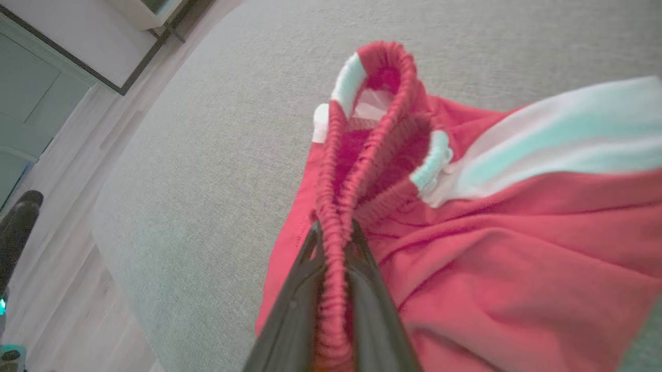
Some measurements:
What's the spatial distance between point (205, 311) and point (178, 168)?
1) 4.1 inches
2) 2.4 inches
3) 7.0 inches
3) 7.0 inches

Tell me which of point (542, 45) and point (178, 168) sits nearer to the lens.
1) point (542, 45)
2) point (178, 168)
1) point (542, 45)

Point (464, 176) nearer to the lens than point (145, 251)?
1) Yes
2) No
1) Yes

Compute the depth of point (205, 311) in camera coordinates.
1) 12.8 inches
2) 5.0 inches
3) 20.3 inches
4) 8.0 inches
4) 8.0 inches

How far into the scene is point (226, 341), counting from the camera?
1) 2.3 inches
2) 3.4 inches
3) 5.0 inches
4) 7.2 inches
4) 7.2 inches

